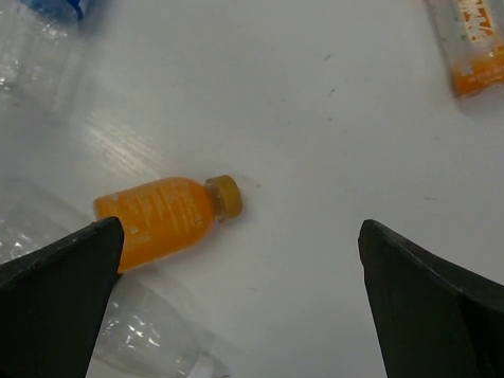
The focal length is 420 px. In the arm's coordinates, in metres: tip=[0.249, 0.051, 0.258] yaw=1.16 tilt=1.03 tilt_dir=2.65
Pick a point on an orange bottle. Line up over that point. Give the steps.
Orange bottle: pixel (166, 215)
Where the gripper would land: (212, 234)
Offset right in the image: about -0.039 m
Offset up in the image: about 0.014 m
Image right, in the arm's axes = (cos(yaw), sin(yaw)) = (cos(1.16), sin(1.16)) = (0.399, 0.917)
Image up, in the arm's axes = (-sin(yaw), cos(yaw)) = (-0.917, 0.399)
Move = offset right * image right + offset up * image up = -0.039 * (0.399, 0.917) + 0.014 * (-0.917, 0.399) = (-0.028, -0.030) m
Goal = tip + move = (0.249, 0.051) + (-0.028, -0.030) = (0.221, 0.021) m
Length of the move = sqrt((-0.028)^2 + (-0.030)^2) = 0.041 m
Lined up before the move (within 0.02 m)? 0.041 >= 0.02, so no
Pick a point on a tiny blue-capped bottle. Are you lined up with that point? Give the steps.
Tiny blue-capped bottle: pixel (18, 69)
Where the gripper would land: (212, 234)
Offset right in the image: about -0.182 m
Offset up in the image: about 0.148 m
Image right, in the arm's axes = (cos(yaw), sin(yaw)) = (cos(1.16), sin(1.16)) = (0.399, 0.917)
Image up, in the arm's axes = (-sin(yaw), cos(yaw)) = (-0.917, 0.399)
Move = offset right * image right + offset up * image up = -0.182 * (0.399, 0.917) + 0.148 * (-0.917, 0.399) = (-0.208, -0.108) m
Goal = tip + move = (0.249, 0.051) + (-0.208, -0.108) = (0.041, -0.057) m
Length of the move = sqrt((-0.208)^2 + (-0.108)^2) = 0.234 m
Lined up (within 0.02 m)? 0.234 >= 0.02, so no
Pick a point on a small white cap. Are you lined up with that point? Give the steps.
Small white cap: pixel (199, 376)
Where the gripper would land: (212, 234)
Offset right in the image: about -0.009 m
Offset up in the image: about -0.116 m
Image right, in the arm's axes = (cos(yaw), sin(yaw)) = (cos(1.16), sin(1.16)) = (0.399, 0.917)
Image up, in the arm's axes = (-sin(yaw), cos(yaw)) = (-0.917, 0.399)
Move = offset right * image right + offset up * image up = -0.009 * (0.399, 0.917) + (-0.116) * (-0.917, 0.399) = (0.103, -0.055) m
Goal = tip + move = (0.249, 0.051) + (0.103, -0.055) = (0.352, -0.004) m
Length of the move = sqrt(0.103^2 + (-0.055)^2) = 0.117 m
Lined up (within 0.02 m)? 0.117 >= 0.02, so no
